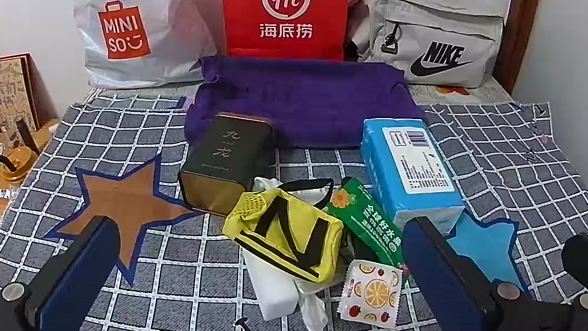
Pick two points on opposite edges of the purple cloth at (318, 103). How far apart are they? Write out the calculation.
True span: about 35.9 cm
Edges: (194, 98), (419, 108)
Apparent span = sqrt((419 - 194)^2 + (108 - 98)^2) = 225 px
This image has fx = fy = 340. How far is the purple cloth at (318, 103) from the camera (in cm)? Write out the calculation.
Depth = focal length * true span / apparent span = 340 * 35.9 / 225 = 54.2 cm
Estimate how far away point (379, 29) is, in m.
0.61
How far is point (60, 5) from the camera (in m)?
0.67
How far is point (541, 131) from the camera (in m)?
0.50
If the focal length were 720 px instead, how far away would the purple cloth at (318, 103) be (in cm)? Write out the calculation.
Depth = focal length * true span / apparent span = 720 * 35.9 / 225 = 114.9 cm
